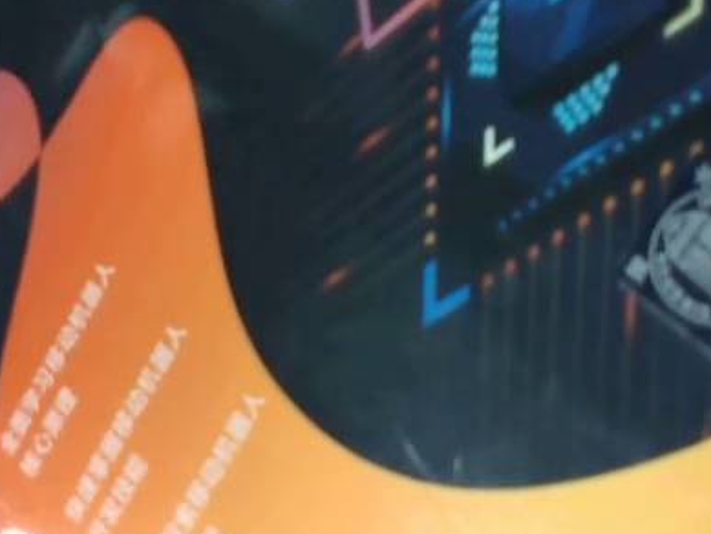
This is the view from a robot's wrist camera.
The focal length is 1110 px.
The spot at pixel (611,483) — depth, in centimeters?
11.5 cm
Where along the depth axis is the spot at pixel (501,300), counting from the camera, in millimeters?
118 mm
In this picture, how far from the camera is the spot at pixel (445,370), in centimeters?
12.2 cm
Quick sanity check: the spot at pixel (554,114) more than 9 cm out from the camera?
Yes
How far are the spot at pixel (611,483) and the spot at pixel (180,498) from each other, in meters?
0.056 m
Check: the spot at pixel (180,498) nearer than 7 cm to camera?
No
